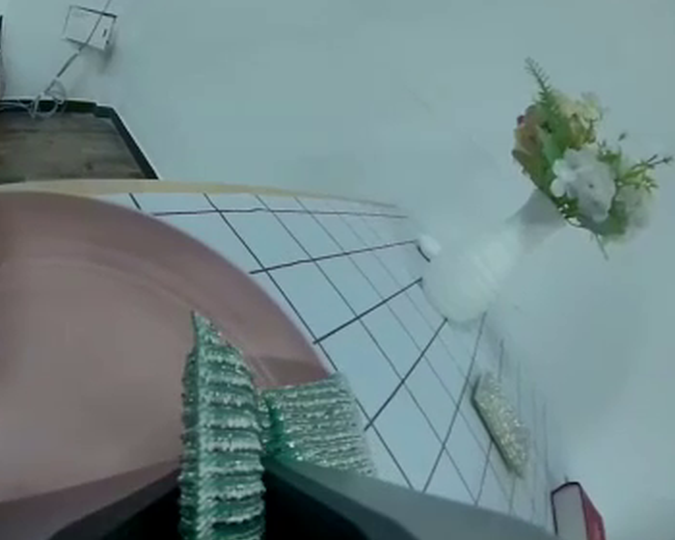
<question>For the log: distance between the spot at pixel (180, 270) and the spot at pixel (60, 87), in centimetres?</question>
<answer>approx. 207.8 centimetres</answer>
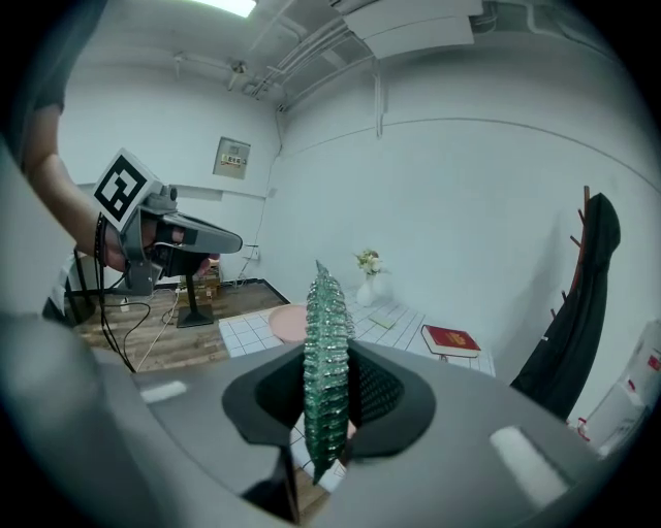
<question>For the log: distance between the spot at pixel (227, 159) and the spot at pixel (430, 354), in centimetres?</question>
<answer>approx. 282.8 centimetres</answer>
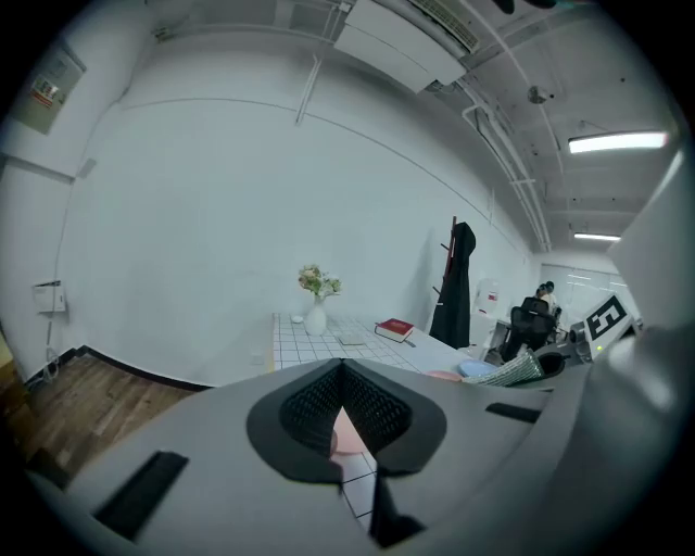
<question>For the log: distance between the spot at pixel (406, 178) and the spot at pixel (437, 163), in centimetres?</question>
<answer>approx. 52.4 centimetres</answer>
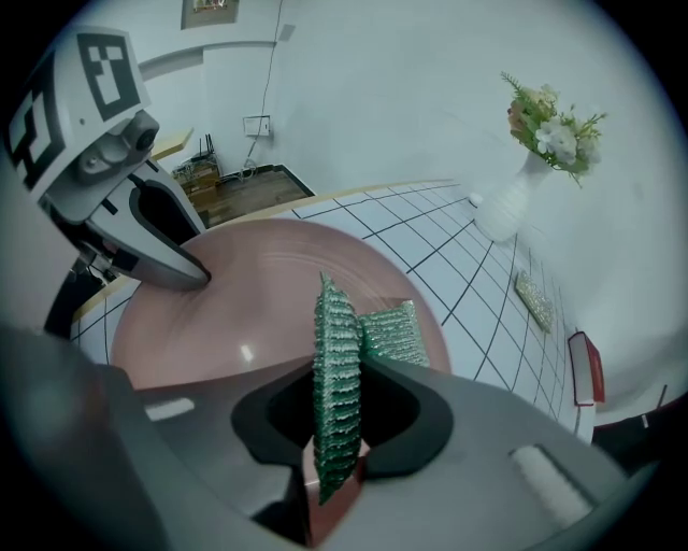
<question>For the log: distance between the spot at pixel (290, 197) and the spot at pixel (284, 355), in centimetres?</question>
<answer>approx. 162.9 centimetres</answer>
